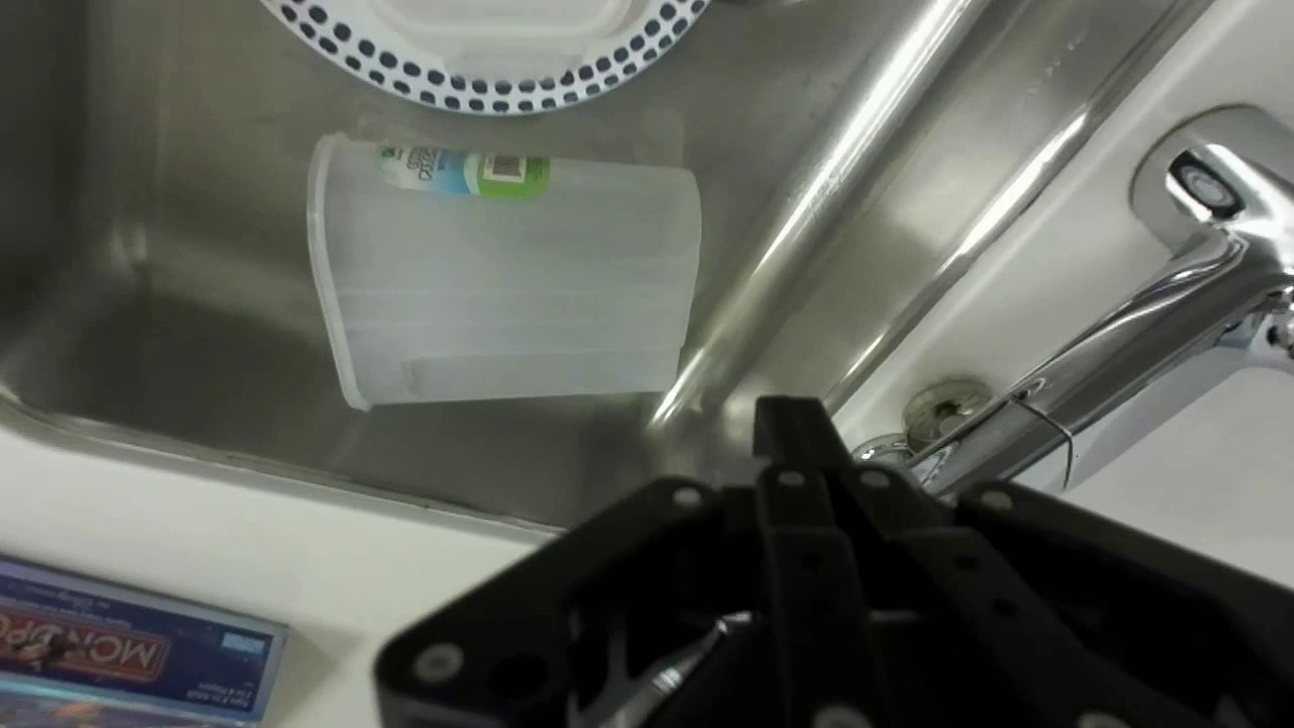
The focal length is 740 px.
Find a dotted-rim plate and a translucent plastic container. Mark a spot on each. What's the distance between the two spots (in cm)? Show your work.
Dotted-rim plate: pixel (485, 97), depth ≈ 40.8 cm
Translucent plastic container: pixel (517, 287), depth ≈ 41.7 cm
Difference across the image ≈ 10.5 cm
Depth difference = 41.7 - 40.8 = 0.9 cm
Straight-line distance = √(difference across the image² + depth difference²) = √(10.5² + 0.9²) = 10.5 cm
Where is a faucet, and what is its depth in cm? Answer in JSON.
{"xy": [1172, 314], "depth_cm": 25.4}
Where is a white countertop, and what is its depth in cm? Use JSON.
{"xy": [404, 587], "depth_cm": 50.2}
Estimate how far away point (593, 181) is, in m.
0.41
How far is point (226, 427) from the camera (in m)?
0.46
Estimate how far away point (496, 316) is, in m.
0.42
